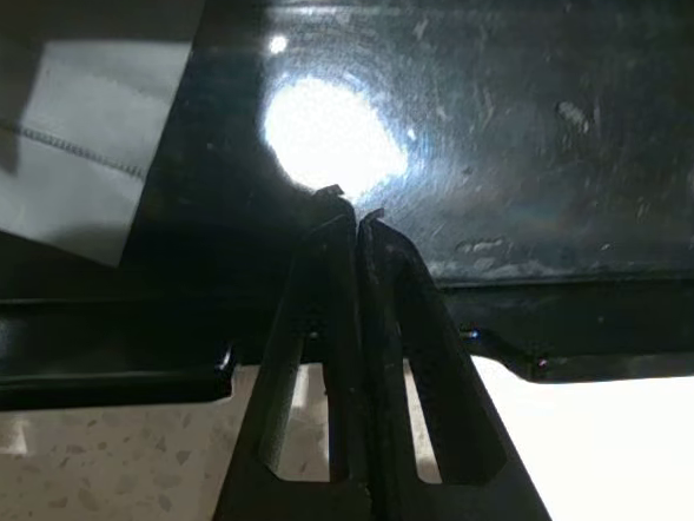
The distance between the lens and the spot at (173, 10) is 5.3 inches.
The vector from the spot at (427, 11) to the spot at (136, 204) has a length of 2.6 inches.
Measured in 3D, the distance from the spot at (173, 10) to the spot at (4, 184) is 1.8 inches.
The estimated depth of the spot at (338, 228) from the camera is 5.1 inches.
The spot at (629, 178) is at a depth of 6.2 inches.
